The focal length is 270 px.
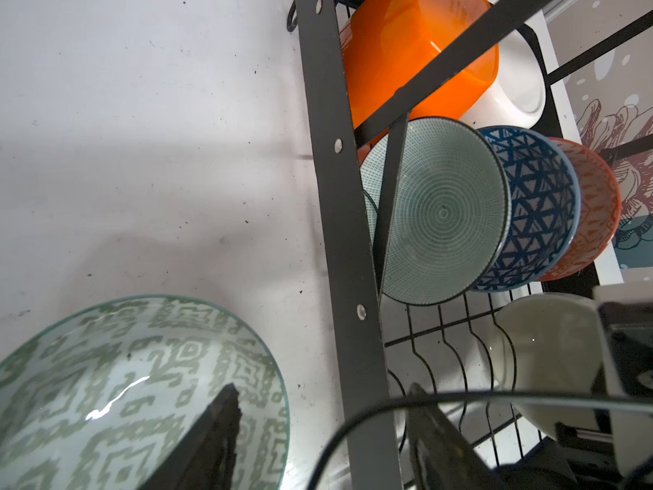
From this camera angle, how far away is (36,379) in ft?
0.350

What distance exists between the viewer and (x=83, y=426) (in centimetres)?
13.0

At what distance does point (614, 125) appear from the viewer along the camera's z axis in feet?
1.687

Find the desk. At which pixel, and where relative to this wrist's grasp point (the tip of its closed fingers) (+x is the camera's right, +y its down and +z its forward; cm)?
(100,127), offset (-13.3, -11.5, 6.6)

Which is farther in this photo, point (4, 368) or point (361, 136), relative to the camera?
point (361, 136)

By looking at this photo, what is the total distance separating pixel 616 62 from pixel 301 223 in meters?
0.675

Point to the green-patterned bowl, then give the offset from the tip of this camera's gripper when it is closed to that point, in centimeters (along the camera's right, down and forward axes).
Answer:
(100, 382), offset (-10.8, 1.4, 3.9)

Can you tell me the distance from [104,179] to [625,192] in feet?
2.539

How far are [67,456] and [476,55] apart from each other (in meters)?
0.234

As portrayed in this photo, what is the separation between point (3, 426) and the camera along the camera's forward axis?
0.101m

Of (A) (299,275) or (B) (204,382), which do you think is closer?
(B) (204,382)

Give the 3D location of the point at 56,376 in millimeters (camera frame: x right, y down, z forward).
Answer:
(-116, 53, 116)

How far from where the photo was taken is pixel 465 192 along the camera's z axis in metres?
0.160

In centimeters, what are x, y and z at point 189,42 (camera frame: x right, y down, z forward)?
(-9.9, -13.6, 19.3)

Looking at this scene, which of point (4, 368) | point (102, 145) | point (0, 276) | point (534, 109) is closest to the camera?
point (4, 368)

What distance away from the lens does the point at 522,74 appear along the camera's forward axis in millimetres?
262

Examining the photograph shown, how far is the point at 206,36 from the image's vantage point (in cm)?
20.0

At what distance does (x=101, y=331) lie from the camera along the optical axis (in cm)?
12.0

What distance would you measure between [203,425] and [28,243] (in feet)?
0.473
